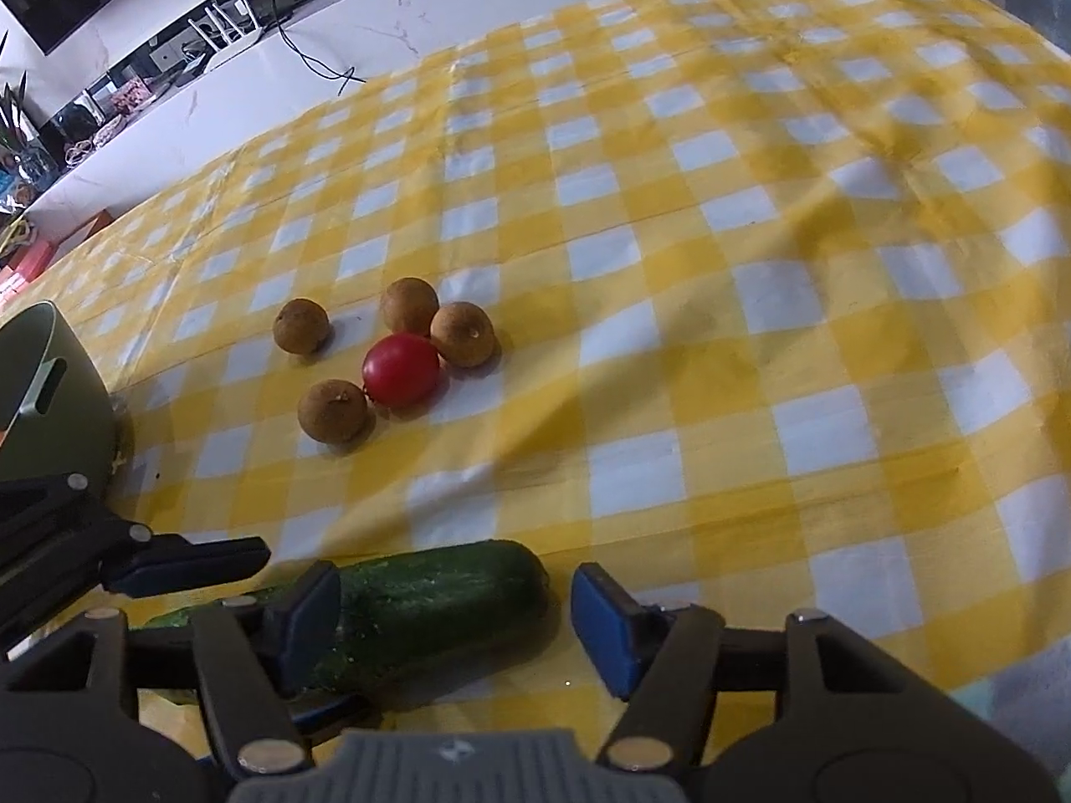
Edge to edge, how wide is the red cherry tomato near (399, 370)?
3.0 centimeters
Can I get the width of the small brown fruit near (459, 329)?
2.3 centimeters
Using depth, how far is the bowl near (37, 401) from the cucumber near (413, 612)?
20.3 centimeters
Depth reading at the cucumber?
16.4 centimeters
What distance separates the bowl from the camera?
23.9 centimeters
